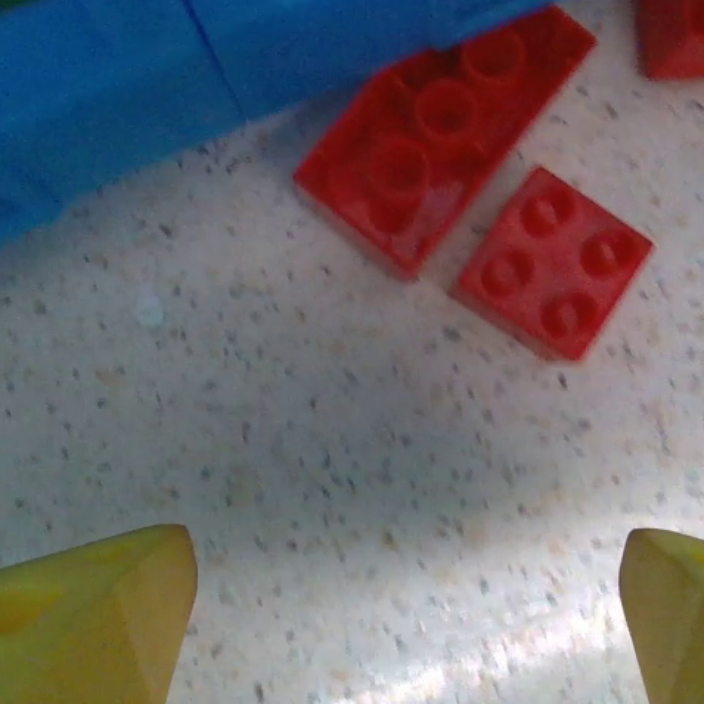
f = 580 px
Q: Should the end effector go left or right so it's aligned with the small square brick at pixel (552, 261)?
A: right
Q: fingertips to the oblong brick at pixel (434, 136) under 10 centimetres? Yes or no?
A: yes
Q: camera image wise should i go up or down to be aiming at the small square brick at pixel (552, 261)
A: up
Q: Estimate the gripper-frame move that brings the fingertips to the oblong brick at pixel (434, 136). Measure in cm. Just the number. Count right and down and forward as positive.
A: [0.5, -5.8, 5.8]
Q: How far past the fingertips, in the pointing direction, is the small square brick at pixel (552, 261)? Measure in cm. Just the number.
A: 5.0
